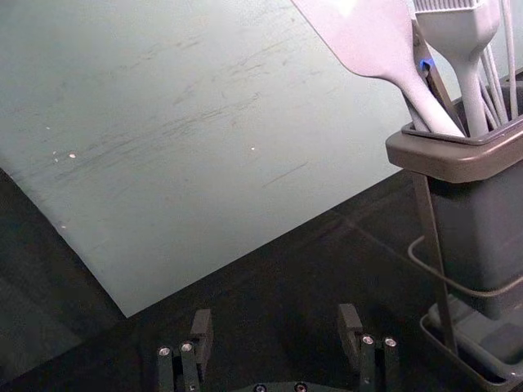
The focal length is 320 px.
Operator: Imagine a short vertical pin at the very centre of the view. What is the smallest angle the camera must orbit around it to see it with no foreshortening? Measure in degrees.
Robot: 32°.
